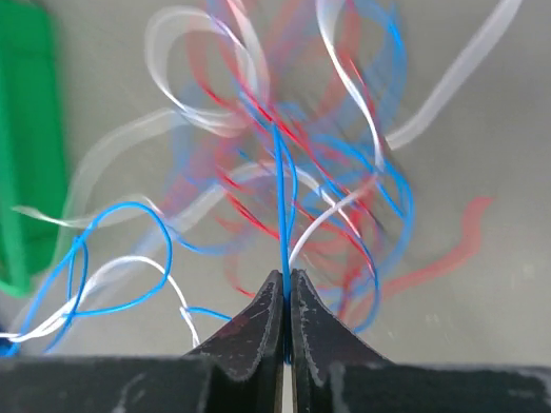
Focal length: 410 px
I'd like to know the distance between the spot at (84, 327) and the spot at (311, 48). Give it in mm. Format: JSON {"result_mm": 377}
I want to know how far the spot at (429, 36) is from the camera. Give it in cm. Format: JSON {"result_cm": 19.1}
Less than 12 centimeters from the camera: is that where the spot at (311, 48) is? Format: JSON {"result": false}
